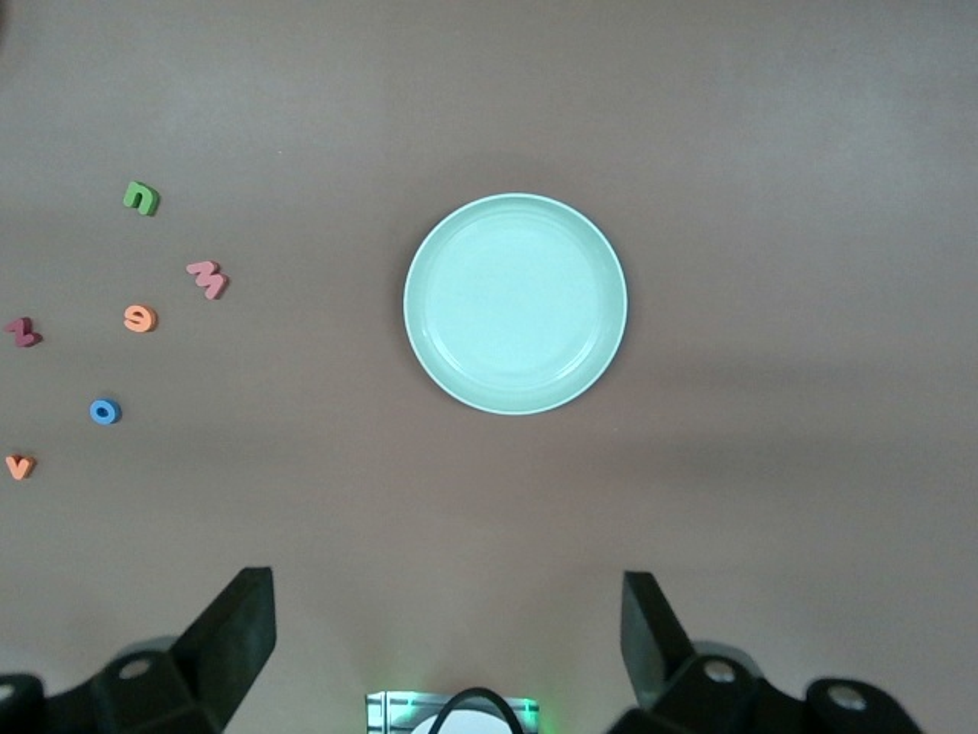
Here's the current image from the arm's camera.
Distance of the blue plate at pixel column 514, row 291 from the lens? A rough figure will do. 54 centimeters
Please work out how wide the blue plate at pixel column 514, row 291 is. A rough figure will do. 20 centimeters
